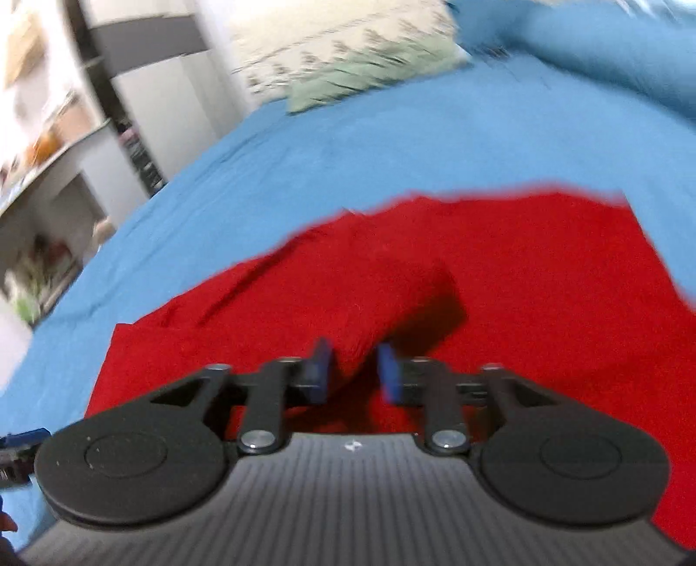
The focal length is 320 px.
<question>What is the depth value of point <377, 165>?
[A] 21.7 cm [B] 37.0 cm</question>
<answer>B</answer>
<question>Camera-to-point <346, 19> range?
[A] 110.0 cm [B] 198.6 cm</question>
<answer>A</answer>
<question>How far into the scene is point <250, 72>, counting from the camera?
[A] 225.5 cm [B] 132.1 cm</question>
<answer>B</answer>
